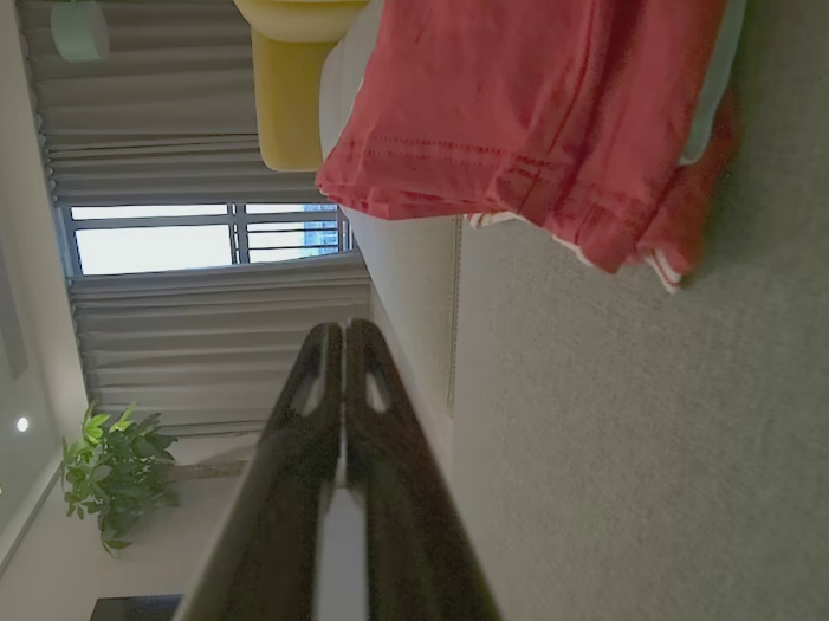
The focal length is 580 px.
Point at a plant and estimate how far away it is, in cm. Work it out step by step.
Pixel: (118, 460)
Edges: (117, 419), (122, 548)
Span in pixels = √((122 - 117)² + (548 - 419)²) = 129 px
Actual span ≈ 73.9 cm
Depth = focal length × actual span / span in pixels = 580 × 73.9 / 129 = 332.3 cm
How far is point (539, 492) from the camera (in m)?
0.263
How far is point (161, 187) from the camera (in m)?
3.711
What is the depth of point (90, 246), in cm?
394.5
